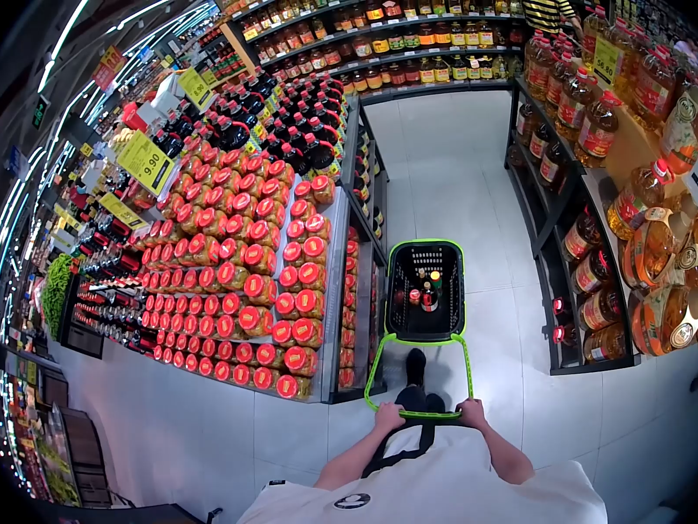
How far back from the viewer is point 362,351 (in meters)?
1.169

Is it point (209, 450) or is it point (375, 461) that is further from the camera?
point (209, 450)

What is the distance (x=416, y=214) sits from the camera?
198.7cm

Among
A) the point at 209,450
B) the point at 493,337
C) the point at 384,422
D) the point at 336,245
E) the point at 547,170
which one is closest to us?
the point at 384,422

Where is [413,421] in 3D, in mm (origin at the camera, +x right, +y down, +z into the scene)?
(173, 441, 627)

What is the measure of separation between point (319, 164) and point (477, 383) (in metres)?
1.495

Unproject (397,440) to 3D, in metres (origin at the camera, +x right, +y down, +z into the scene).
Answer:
(0.114, 0.433, 0.534)

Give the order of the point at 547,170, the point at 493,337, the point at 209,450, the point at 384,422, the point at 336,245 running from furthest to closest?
the point at 209,450 → the point at 493,337 → the point at 547,170 → the point at 336,245 → the point at 384,422

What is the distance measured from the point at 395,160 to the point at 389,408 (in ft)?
6.911

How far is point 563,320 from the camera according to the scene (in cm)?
110.9

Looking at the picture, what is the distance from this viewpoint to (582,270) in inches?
32.68

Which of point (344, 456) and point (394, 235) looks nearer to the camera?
point (344, 456)

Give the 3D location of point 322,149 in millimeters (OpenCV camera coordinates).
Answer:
(-108, -442, 988)

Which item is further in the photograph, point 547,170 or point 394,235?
point 394,235

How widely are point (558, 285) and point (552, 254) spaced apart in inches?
7.30

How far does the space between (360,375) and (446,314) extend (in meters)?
0.687

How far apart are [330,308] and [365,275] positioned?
492mm

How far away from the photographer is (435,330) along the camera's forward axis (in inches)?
59.10

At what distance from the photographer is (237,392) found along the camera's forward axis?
1.824 metres

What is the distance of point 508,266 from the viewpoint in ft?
5.071

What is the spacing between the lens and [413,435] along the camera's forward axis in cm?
52.5

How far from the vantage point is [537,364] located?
1.229 m

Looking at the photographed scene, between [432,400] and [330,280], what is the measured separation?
974 mm
